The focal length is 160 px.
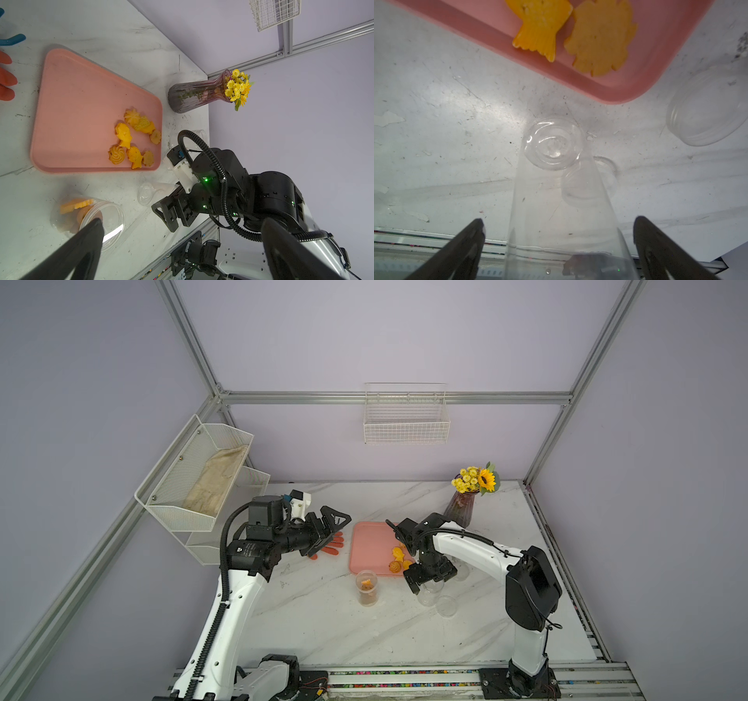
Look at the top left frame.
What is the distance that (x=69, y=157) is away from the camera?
300 millimetres

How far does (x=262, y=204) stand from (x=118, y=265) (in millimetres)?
359

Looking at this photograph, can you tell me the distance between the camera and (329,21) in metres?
0.583

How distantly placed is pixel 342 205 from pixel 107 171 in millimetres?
834

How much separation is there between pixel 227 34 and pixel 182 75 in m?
0.230

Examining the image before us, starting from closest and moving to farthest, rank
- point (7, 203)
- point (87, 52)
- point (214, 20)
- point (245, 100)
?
point (7, 203), point (87, 52), point (245, 100), point (214, 20)

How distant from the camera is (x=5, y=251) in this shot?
227mm

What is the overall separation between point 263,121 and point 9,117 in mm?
844

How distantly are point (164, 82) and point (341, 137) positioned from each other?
71.0 centimetres

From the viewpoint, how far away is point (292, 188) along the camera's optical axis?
261 mm

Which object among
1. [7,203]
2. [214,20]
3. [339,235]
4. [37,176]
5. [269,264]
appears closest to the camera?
[269,264]

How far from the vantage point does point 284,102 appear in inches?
28.88

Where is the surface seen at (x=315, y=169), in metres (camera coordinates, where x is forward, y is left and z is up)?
(0.660, -0.532, -0.114)

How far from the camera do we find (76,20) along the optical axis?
32.8 cm

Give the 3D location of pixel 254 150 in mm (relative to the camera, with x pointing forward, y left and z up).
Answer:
(793, -334, -49)

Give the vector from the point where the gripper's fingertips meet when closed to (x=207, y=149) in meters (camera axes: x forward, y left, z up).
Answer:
(0.148, -0.032, 0.035)

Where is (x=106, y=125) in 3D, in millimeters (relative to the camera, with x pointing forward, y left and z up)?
(367, 190, 32)

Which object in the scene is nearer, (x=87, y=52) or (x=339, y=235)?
(x=87, y=52)

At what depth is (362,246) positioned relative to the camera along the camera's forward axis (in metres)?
0.579

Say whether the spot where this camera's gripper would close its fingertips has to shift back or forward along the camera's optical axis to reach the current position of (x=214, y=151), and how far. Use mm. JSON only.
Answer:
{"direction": "forward", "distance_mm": 180}

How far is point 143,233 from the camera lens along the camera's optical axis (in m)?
0.441

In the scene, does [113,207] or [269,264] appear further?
[113,207]

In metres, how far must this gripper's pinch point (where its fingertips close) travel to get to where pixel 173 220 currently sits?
0.252

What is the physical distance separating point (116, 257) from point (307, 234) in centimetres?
39.0

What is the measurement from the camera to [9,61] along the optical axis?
0.755 feet

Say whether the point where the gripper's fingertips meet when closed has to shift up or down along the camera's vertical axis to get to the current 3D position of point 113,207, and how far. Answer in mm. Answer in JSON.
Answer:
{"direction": "down", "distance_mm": 51}
